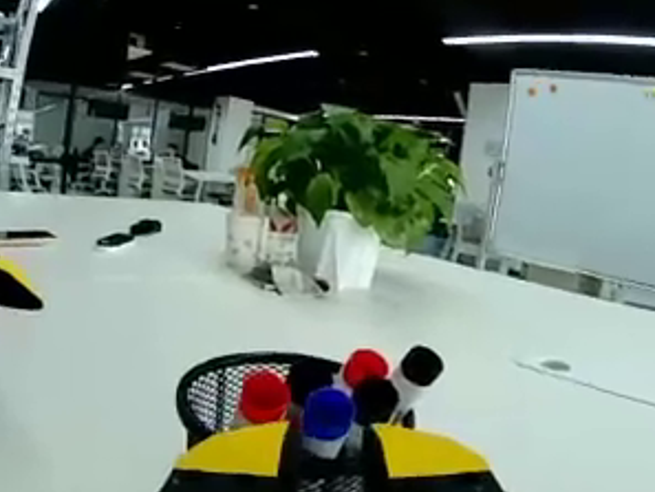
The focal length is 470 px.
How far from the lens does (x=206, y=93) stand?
220.47 inches

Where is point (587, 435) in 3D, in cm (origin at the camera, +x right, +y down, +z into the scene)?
(22.5, 16.7, 33.3)

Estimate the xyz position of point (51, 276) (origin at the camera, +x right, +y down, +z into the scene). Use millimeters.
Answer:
(-377, 48, 558)

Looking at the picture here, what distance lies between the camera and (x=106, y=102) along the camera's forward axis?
207.04 inches

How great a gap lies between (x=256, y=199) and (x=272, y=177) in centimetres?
6.9

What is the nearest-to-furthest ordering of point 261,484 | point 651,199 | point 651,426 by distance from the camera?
1. point 261,484
2. point 651,426
3. point 651,199

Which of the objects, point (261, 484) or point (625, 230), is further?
point (625, 230)

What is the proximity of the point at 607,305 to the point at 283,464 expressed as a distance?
1027 mm

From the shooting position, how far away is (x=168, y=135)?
5.656m

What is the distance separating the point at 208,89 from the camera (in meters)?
5.601

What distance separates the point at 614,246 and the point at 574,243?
126 mm

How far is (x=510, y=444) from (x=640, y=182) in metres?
1.114

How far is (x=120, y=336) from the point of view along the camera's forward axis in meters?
0.421

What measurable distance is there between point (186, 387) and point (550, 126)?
1397mm

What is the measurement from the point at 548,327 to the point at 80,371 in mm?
650

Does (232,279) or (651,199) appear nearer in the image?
(232,279)

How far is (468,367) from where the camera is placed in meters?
0.485

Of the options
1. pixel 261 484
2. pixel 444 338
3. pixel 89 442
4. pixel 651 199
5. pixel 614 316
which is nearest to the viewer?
pixel 261 484

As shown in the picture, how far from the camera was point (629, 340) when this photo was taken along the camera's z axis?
0.627 metres

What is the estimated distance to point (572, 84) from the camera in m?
1.217

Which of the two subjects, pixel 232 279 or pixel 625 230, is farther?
pixel 625 230

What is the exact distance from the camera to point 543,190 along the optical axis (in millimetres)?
1300

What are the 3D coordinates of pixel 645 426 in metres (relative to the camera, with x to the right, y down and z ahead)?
(0.302, 0.177, 0.342)
